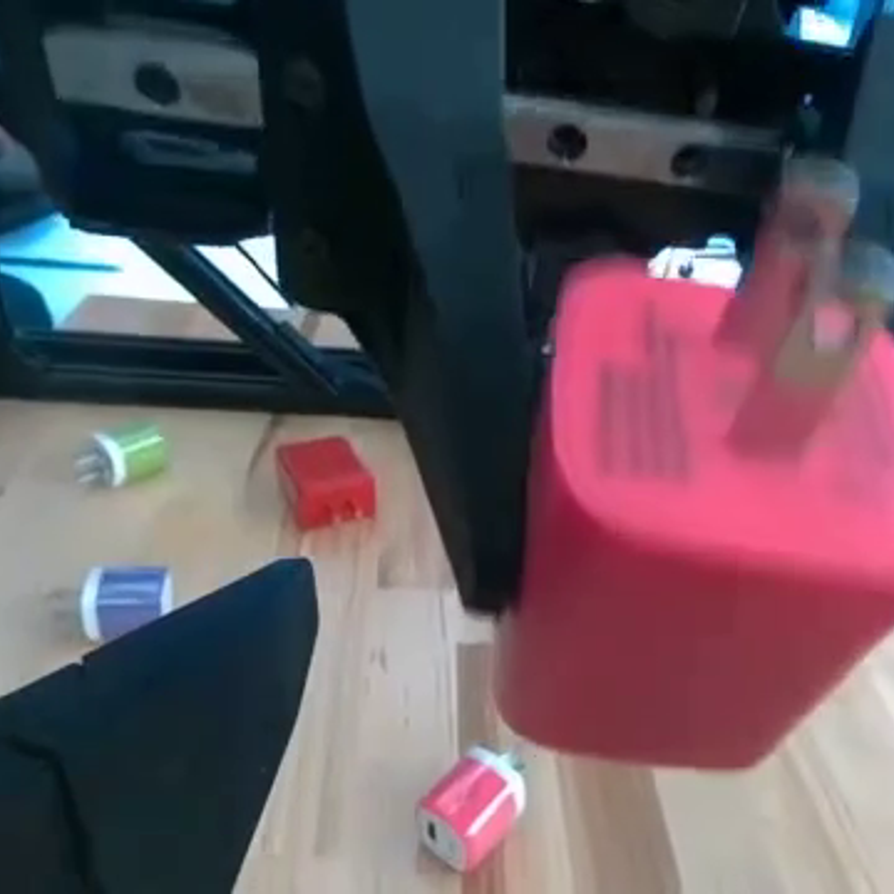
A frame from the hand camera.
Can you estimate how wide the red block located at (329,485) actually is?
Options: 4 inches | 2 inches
2 inches

